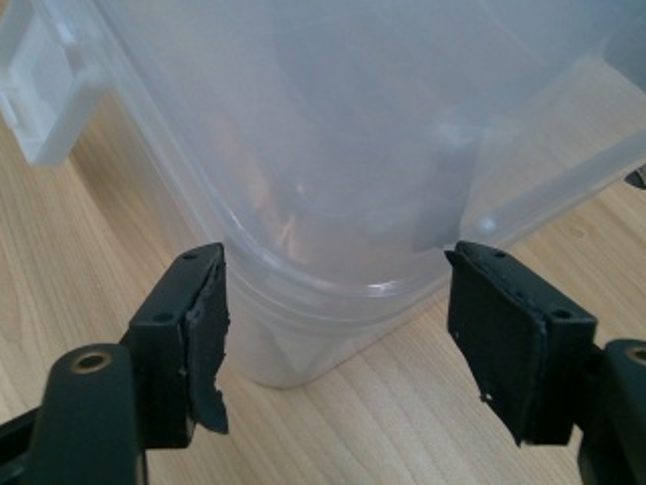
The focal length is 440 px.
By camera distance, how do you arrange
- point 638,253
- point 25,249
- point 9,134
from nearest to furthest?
point 25,249, point 9,134, point 638,253

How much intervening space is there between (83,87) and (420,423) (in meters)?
0.194

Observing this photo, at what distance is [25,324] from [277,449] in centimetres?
12.2

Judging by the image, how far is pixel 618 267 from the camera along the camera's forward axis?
275 millimetres

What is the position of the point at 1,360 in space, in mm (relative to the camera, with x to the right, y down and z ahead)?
(-134, 49, 175)

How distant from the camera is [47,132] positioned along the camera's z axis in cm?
16.1

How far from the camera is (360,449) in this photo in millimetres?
190

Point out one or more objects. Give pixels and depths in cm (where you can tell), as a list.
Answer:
- box [400, 152]
- latch [41, 85]: 17.0 cm

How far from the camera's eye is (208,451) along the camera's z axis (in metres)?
0.176

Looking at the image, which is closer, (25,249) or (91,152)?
(25,249)

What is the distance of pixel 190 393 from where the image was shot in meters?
0.070

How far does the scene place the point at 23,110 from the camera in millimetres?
174

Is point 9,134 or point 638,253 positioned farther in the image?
point 638,253

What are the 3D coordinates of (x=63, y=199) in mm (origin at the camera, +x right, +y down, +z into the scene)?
(-133, -22, 218)

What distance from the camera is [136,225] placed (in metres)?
0.219

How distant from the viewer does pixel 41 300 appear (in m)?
0.191

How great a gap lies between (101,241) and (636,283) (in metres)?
0.305
